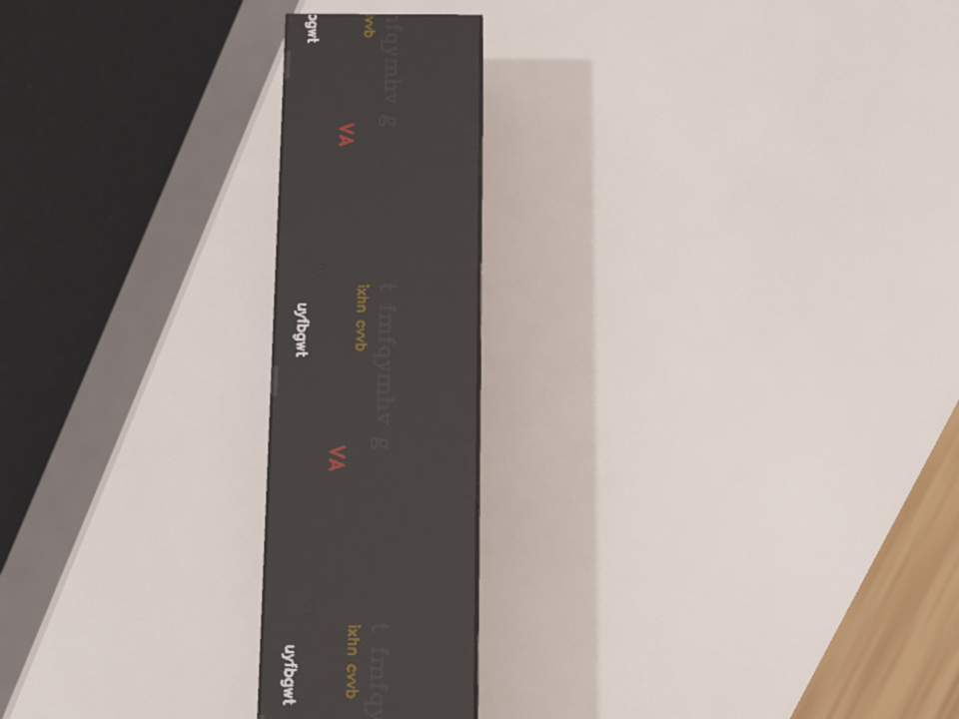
camera-to-spot at (350, 159) distance ... 363 mm.
the spot at (81, 497) depth ... 1120 mm.
the spot at (215, 168) depth beyond the spot at (691, 512) ... 797 mm.
sensor-to-spot at (777, 529) distance ... 381 mm.
